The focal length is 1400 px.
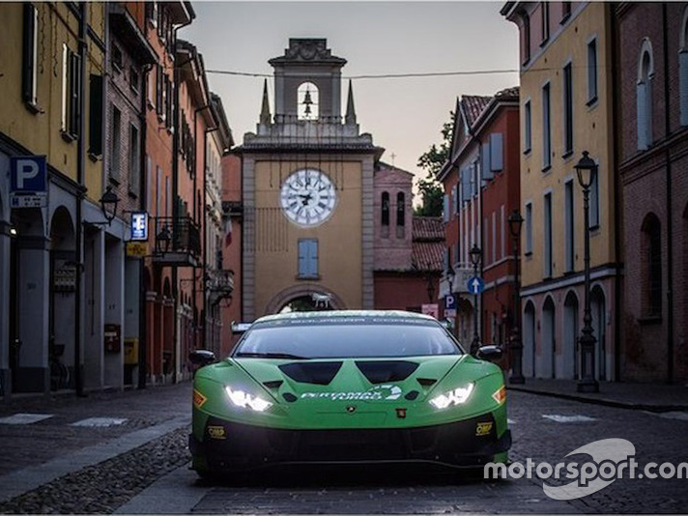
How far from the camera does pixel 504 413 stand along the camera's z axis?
962 centimetres

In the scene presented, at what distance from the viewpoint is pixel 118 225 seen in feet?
110

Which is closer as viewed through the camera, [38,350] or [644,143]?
[38,350]

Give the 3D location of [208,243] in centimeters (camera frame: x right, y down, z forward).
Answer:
(-619, -64, 6356)

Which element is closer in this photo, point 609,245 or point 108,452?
point 108,452

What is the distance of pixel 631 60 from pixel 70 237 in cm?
1441

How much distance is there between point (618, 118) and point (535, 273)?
36.0ft

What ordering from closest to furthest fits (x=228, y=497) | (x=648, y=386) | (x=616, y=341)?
(x=228, y=497), (x=648, y=386), (x=616, y=341)

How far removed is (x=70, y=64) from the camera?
2690cm

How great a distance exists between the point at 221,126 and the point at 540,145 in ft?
92.6

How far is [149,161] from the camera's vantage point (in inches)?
1544

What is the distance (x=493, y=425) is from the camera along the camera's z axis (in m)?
9.42

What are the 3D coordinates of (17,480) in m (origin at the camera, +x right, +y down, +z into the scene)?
(-2.27, 1.55, 9.71)

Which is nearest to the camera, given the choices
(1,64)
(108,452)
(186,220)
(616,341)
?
(108,452)

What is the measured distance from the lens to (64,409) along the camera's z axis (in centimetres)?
2091

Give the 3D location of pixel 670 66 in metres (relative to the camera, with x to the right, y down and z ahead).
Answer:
(7.01, -4.12, 30.06)

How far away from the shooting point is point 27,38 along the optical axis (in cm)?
2268

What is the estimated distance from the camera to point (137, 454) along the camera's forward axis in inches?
500

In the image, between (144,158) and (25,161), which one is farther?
(144,158)

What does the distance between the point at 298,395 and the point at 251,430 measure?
38cm

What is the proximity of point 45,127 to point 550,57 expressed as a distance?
2264cm

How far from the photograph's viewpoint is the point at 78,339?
28036mm

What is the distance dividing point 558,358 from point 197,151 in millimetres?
21574
